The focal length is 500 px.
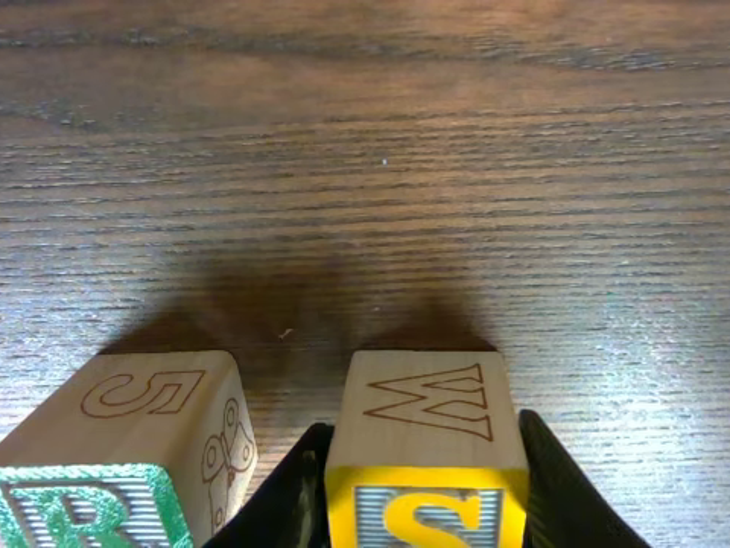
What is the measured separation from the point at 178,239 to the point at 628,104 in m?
0.082

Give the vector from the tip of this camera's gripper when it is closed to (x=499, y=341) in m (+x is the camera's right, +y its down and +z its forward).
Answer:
(0.019, -0.020, 0.002)

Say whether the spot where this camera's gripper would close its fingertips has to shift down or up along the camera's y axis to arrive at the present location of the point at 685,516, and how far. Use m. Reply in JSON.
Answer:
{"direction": "down", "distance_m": 0.025}

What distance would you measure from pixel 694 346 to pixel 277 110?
9.1cm

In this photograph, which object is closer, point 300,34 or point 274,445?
point 300,34

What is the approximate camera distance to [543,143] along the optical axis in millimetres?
81

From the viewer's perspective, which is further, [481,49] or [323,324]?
[323,324]

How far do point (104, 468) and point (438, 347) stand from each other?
0.060m

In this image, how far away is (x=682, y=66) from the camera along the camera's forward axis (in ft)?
0.244

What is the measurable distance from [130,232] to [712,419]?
125mm

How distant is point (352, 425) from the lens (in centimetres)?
8.0

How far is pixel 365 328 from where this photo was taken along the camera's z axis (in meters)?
0.098

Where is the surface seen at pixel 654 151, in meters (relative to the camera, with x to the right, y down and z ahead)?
(0.050, -0.021, 0.080)

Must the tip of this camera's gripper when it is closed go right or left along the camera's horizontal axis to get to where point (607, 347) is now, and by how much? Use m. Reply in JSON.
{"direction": "right", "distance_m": 0.041}

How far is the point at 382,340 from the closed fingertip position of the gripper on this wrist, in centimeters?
2.2

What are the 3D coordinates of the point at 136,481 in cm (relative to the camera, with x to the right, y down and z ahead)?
(-3.4, 3.1, 7.7)

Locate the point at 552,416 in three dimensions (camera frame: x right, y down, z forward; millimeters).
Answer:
(41, 31, 103)

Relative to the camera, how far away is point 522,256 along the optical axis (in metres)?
0.090

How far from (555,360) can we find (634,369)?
17 millimetres

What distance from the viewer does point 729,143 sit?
7.8 cm

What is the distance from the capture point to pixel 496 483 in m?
0.070

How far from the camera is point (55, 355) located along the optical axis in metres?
0.108

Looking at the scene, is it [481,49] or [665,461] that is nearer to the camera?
[481,49]

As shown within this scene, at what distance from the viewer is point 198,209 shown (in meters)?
0.092
